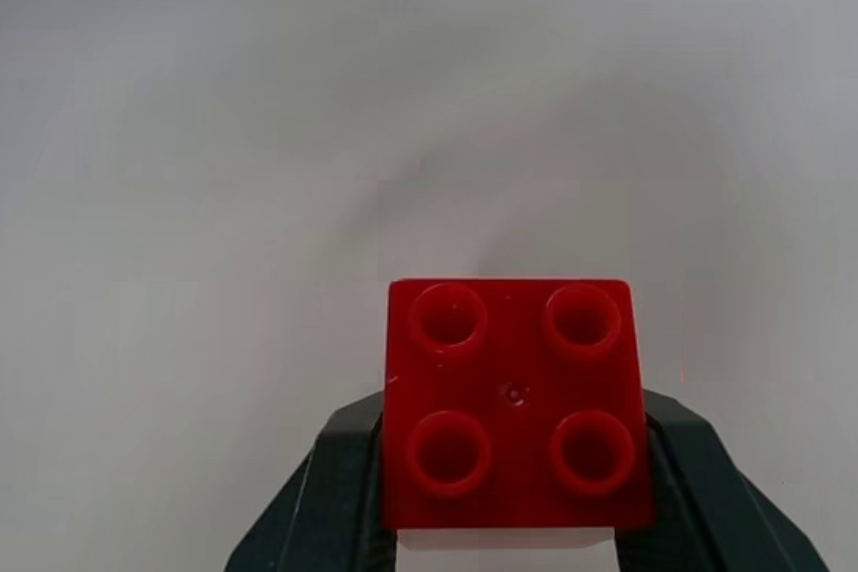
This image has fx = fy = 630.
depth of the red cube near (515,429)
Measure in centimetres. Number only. 7.5
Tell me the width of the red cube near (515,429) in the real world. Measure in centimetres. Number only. 3.2
